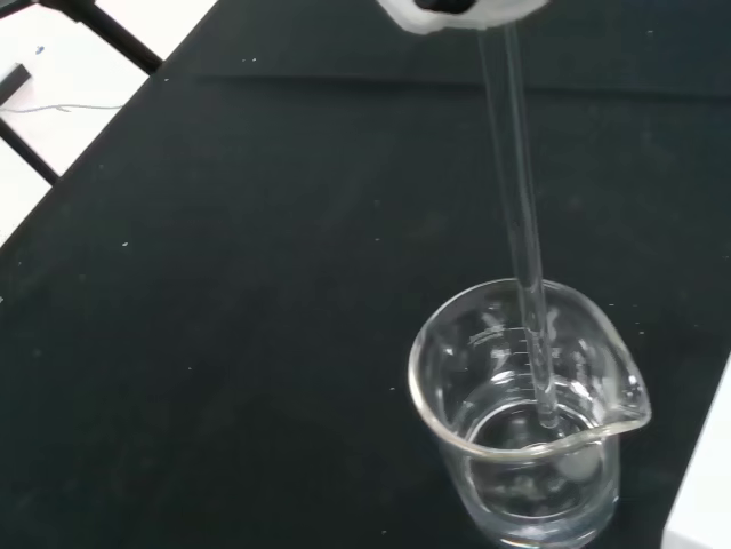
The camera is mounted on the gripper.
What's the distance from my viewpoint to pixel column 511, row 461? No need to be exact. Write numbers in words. Eight inches
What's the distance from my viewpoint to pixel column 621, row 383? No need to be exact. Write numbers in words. Nine inches
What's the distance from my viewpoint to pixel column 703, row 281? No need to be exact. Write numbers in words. Thirteen inches
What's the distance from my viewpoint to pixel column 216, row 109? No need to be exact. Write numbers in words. Twenty-one inches
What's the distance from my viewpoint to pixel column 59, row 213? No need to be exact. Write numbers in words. Twenty inches
